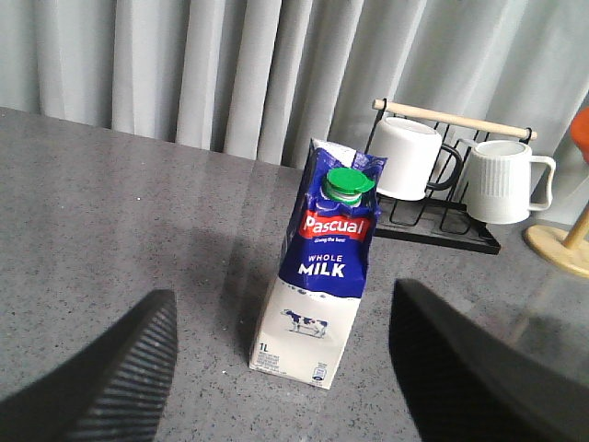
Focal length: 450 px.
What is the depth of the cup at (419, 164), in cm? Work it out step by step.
Actual size ≈ 12.8 cm
Edges: (369, 148), (457, 177)
Size in pixels = √((457 - 369)² + (177 - 148)²) = 93 px
Depth = focal length · actual size / size in pixels = 450 · 12.8 / 93 = 61.9 cm
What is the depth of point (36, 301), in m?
0.416
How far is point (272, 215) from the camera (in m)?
0.641
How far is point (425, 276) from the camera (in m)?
0.590
